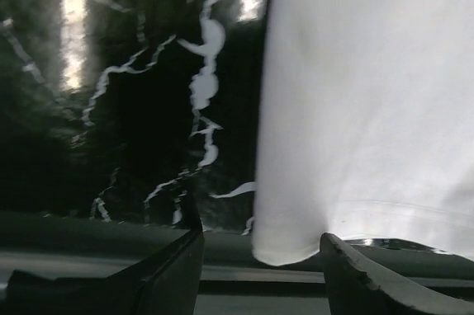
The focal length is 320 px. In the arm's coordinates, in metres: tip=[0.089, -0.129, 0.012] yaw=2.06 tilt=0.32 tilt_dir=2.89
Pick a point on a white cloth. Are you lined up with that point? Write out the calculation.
White cloth: pixel (393, 136)
Where the gripper would land: (260, 240)
Error right in the picture ~ 0.060 m
Error up in the picture ~ 0.044 m
Picture right, in the arm's axes = (cos(yaw), sin(yaw)) = (cos(2.06), sin(2.06)) = (-0.470, 0.883)
Picture up, in the arm's axes = (-sin(yaw), cos(yaw)) = (-0.883, -0.470)
Move = error right * picture right + error up * picture up = 0.060 * (-0.470, 0.883) + 0.044 * (-0.883, -0.470) = (-0.067, 0.032) m
New position = tip + move = (0.089, -0.129) + (-0.067, 0.032) = (0.022, -0.097) m
Length of the move = sqrt((-0.067)**2 + 0.032**2) = 0.074 m
Lined up (within 0.02 m)? 0.074 >= 0.02, so no
